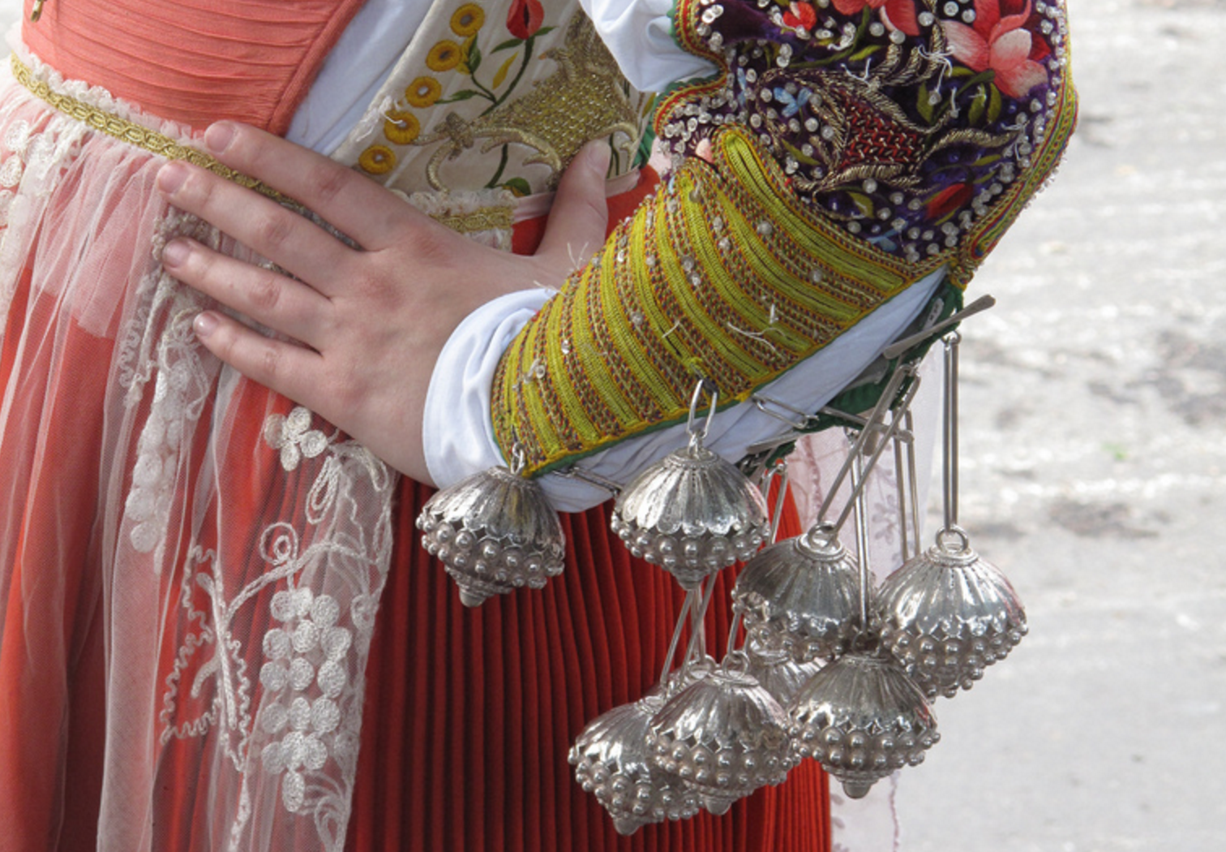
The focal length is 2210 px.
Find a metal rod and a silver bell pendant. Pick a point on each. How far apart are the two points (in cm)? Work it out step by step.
Metal rod: pixel (952, 430), depth ≈ 92.6 cm
Silver bell pendant: pixel (948, 593), depth ≈ 88.8 cm
Offset in the image plane ≈ 6.6 cm
Depth offset = 92.6 - 88.8 = 3.8 cm
Straight-line distance = √(offset in the image plane² + depth offset²) = √(6.6² + 3.8²) = 7.6 cm
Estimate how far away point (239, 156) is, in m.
0.999
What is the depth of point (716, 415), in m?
0.925
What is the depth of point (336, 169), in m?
1.003
